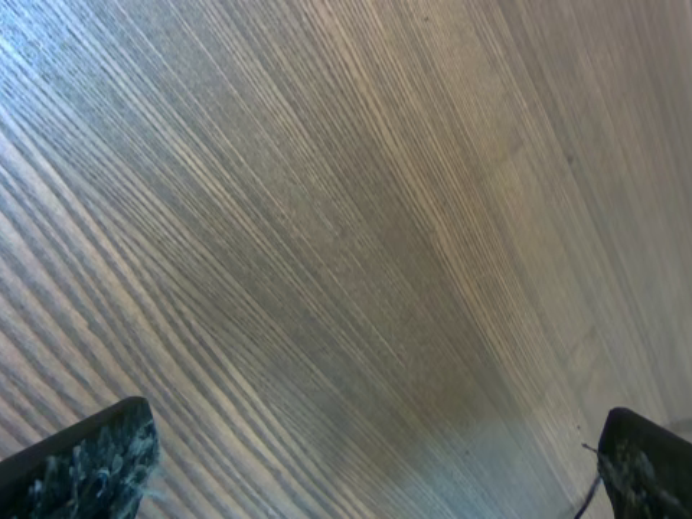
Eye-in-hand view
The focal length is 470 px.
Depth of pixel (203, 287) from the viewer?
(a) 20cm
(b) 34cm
(a) 20cm
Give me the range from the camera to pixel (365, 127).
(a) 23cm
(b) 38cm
(a) 23cm
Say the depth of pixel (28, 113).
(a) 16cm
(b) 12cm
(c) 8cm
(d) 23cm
(a) 16cm
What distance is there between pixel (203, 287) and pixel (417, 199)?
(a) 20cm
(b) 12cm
(b) 12cm
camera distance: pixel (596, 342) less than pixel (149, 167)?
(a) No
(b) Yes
(a) No
